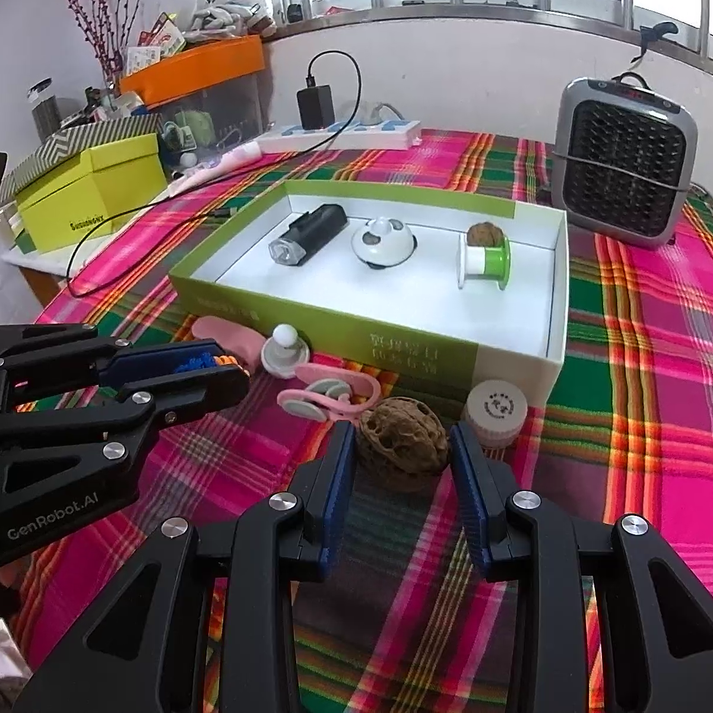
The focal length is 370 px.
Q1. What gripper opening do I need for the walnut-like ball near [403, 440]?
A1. approx. 2.7 cm

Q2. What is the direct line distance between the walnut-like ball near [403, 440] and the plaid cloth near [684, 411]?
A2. approx. 16.2 cm

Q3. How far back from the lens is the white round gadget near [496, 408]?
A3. approx. 14.8 cm

